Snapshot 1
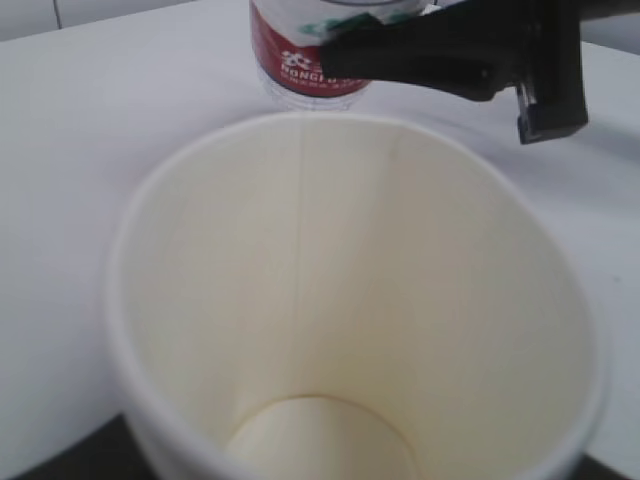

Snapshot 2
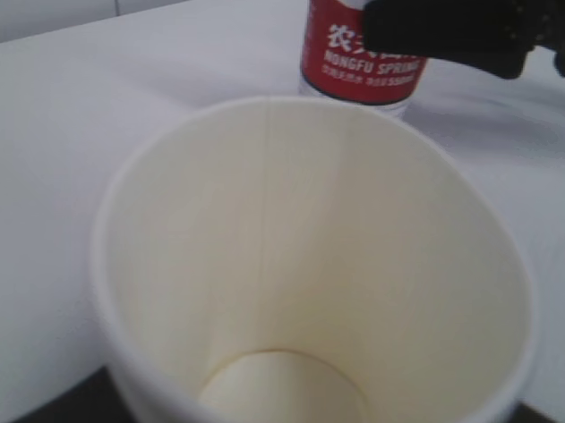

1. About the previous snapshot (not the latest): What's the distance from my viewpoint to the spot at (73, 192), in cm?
approx. 21.8 centimetres
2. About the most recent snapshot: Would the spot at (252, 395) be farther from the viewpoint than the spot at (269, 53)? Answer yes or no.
no
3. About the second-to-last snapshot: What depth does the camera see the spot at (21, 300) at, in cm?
approx. 16.6 centimetres
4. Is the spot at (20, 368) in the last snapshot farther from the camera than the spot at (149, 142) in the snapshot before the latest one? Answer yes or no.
no
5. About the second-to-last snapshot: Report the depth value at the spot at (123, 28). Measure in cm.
approx. 40.6 centimetres
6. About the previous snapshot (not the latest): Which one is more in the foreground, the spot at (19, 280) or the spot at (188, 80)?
the spot at (19, 280)
